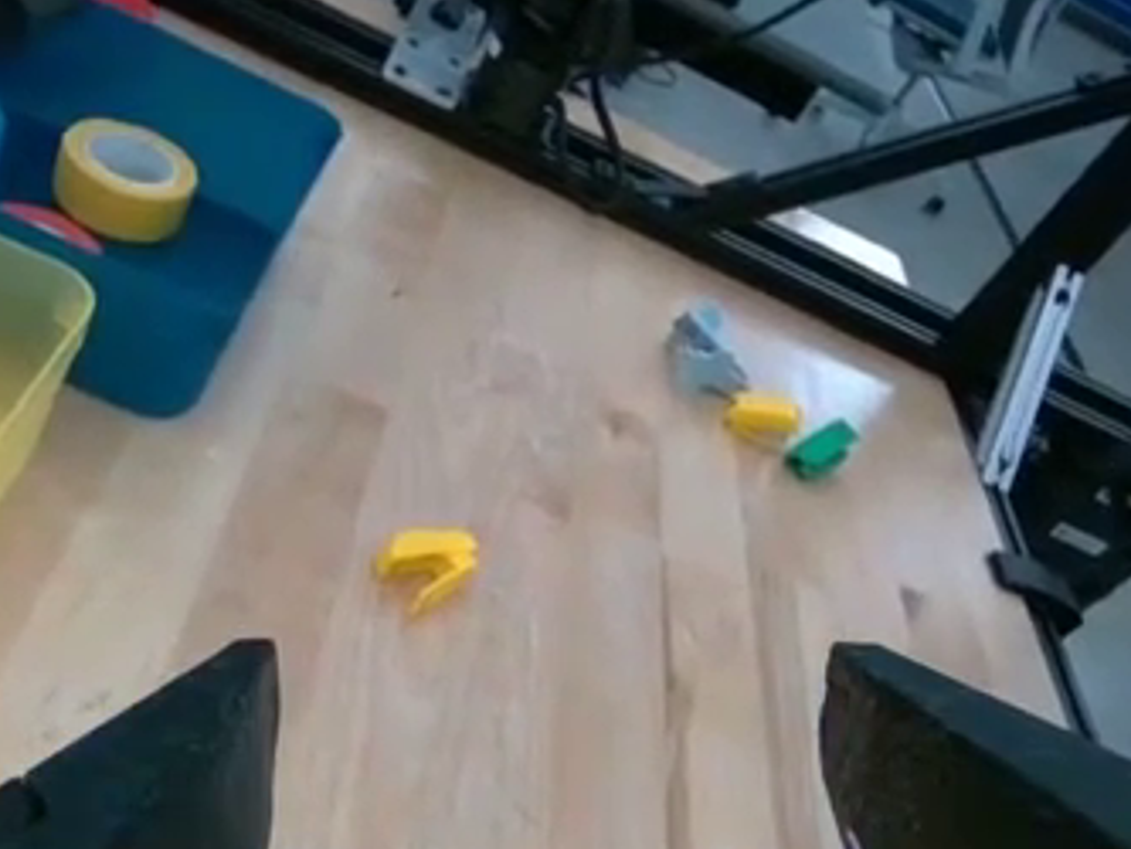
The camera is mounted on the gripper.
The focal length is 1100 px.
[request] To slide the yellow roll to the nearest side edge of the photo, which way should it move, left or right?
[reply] left
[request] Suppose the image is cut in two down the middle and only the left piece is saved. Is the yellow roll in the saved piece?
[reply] yes
